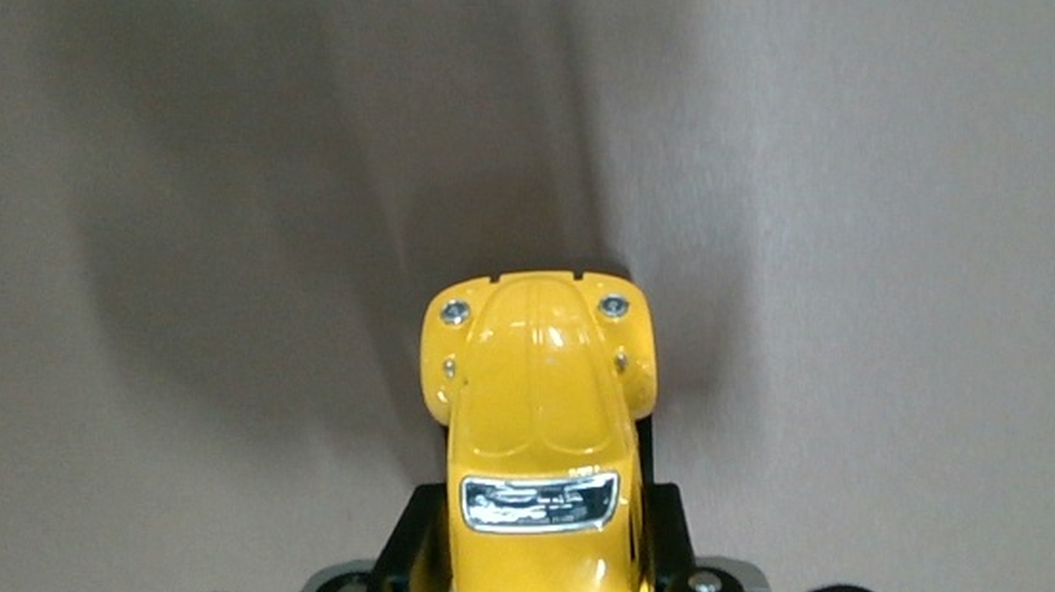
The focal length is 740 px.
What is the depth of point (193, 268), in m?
0.149
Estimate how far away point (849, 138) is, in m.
0.151
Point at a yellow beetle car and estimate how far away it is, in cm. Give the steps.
Location: (539, 359)
Endpoints: (448, 487), (641, 487)
Apparent size = 641 - 448 = 193 px
Real size ≈ 3.3 cm
Distance from the camera = focal length × real size / apparent size = 740 × 3.3 / 193 = 12.7 cm
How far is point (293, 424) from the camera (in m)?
0.159
